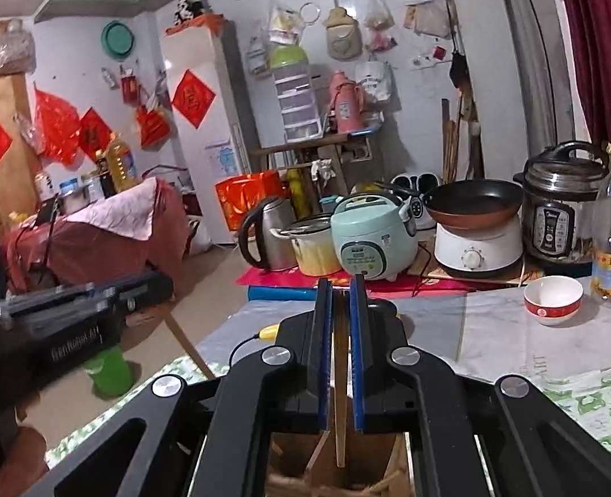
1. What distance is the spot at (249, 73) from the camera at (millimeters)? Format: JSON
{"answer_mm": 2411}
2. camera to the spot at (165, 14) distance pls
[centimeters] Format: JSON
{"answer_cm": 245.2}
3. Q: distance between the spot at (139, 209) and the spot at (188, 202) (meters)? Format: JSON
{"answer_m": 1.157}
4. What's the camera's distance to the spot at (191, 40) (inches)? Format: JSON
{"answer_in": 83.3}
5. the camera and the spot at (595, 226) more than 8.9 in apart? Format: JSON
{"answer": true}
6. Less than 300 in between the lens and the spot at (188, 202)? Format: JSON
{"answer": true}
